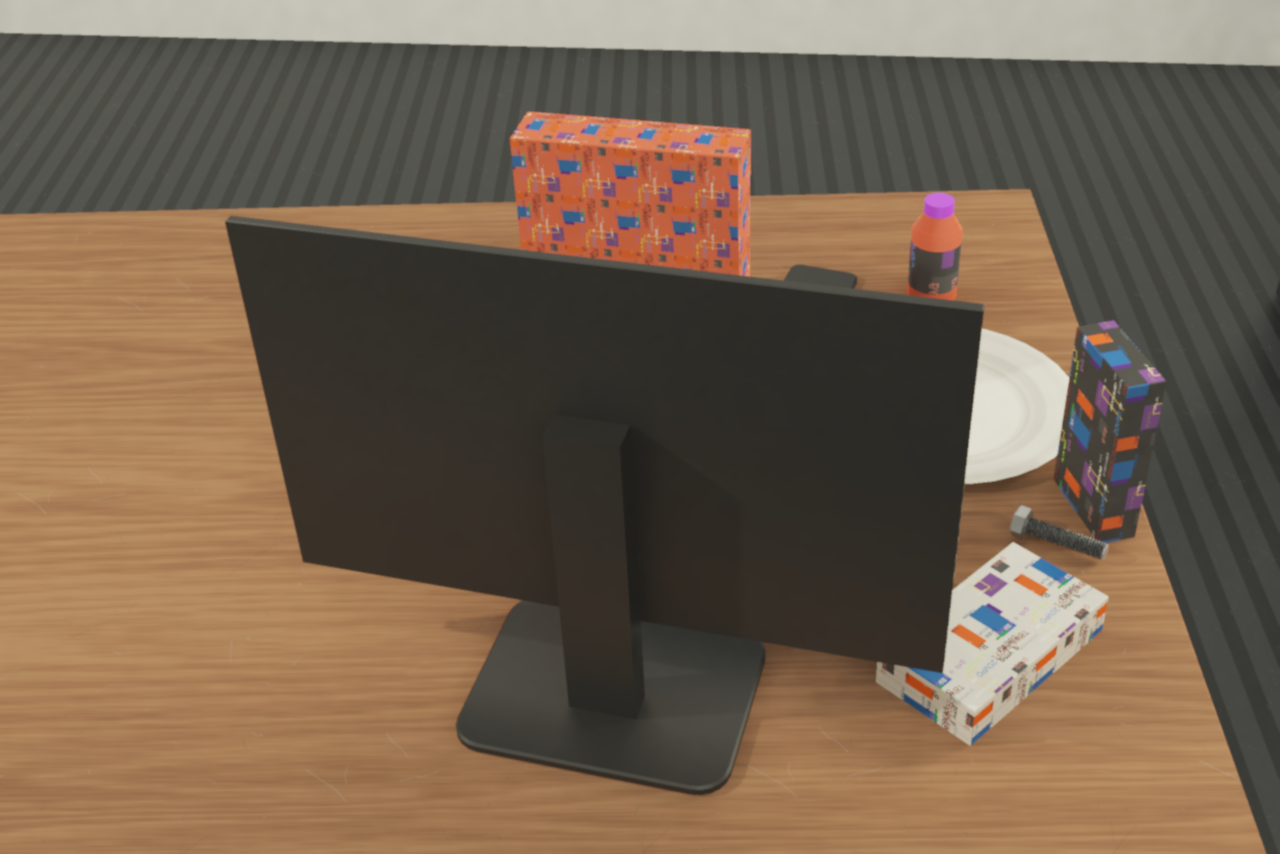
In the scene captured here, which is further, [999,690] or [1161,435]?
[1161,435]

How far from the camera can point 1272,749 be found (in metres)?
2.071

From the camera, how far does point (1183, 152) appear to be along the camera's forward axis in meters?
3.348

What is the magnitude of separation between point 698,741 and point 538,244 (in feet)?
1.625

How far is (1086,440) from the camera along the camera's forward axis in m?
1.367

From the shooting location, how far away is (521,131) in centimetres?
140.0

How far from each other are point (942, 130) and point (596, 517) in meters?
2.562

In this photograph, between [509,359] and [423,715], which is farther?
[423,715]

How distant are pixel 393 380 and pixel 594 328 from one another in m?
0.167

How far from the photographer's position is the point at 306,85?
12.389 ft

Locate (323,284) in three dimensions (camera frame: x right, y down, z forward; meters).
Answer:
(-0.217, -0.098, 1.084)

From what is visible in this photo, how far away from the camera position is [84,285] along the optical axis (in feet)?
5.856

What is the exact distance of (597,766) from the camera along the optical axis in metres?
1.193

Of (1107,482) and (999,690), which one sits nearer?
(999,690)

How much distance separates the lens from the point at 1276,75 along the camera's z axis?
3.617 meters

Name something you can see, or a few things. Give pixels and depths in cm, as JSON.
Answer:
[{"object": "box", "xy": [1108, 430], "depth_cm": 132.3}, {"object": "monitor", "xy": [618, 473], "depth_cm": 107.8}]

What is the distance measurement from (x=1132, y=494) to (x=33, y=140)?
2.971 meters

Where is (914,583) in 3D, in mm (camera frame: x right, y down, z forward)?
(191, 109, 1099)
